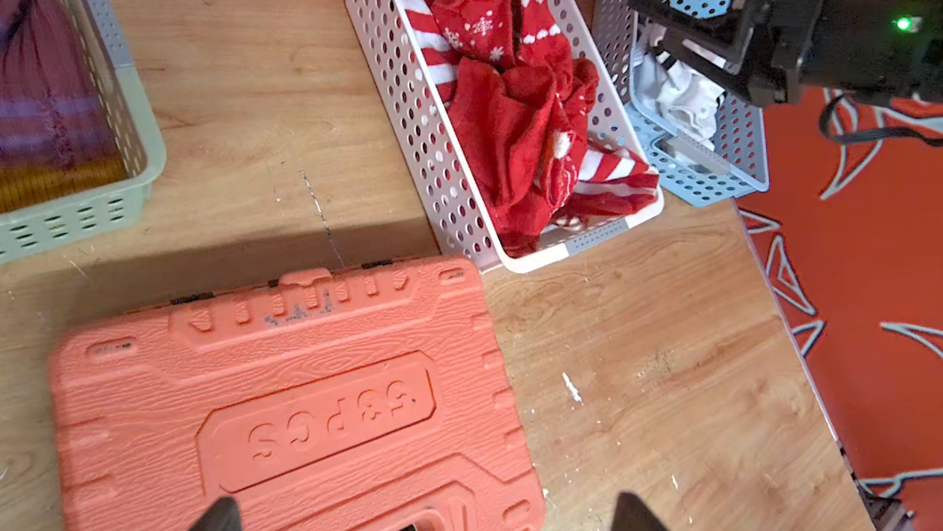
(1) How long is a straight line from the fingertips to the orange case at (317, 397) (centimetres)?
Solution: 21.4 cm
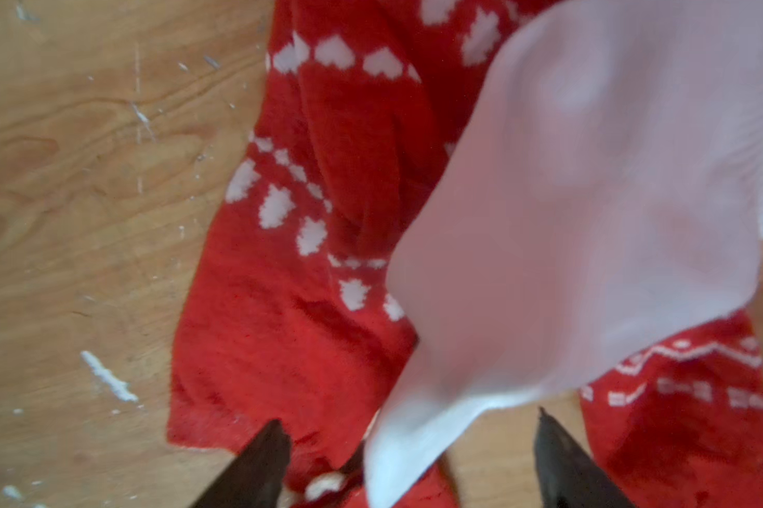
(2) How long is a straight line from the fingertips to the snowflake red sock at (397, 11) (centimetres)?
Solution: 10.9 cm
